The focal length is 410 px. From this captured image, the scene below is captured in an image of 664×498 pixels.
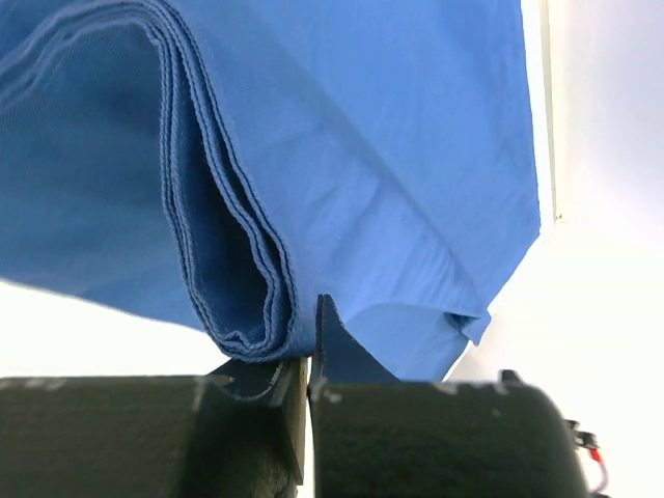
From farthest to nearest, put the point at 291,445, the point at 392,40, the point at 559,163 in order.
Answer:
the point at 559,163, the point at 392,40, the point at 291,445

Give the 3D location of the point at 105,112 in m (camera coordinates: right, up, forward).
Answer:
(-0.091, 0.057, 0.163)

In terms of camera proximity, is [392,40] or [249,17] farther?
[392,40]

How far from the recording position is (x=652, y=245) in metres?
0.712

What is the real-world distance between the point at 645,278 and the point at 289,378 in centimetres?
93.0

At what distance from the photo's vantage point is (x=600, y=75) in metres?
0.457

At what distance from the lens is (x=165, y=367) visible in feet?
0.862

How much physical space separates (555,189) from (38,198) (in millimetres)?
758

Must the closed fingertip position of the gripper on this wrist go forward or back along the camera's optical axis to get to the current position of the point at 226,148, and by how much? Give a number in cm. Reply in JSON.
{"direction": "back", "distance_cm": 3.8}

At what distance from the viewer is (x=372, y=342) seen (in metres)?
0.458

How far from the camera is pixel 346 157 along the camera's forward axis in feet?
0.908

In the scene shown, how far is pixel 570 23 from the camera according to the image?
0.421 m

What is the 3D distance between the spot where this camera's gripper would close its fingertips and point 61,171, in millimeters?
116

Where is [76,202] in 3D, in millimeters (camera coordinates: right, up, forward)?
(-108, 22, 172)

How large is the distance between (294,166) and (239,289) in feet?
0.433

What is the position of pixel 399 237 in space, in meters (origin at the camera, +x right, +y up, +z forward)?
(0.062, 0.015, 0.365)

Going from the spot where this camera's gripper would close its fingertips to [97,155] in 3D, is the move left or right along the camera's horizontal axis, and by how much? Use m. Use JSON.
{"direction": "left", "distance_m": 0.093}

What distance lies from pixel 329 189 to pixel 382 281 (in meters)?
0.129

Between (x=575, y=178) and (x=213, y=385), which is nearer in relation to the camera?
(x=213, y=385)

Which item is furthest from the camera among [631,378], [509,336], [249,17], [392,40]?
[509,336]

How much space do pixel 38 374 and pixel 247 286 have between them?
155mm

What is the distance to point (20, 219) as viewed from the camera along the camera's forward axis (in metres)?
0.160

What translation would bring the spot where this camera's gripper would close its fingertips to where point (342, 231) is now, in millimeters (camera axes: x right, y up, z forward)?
(14, 33, 144)

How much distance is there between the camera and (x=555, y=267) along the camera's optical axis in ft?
2.808

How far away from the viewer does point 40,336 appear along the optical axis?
196 mm

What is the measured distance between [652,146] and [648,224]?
0.218m

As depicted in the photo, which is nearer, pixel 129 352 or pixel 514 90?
pixel 129 352
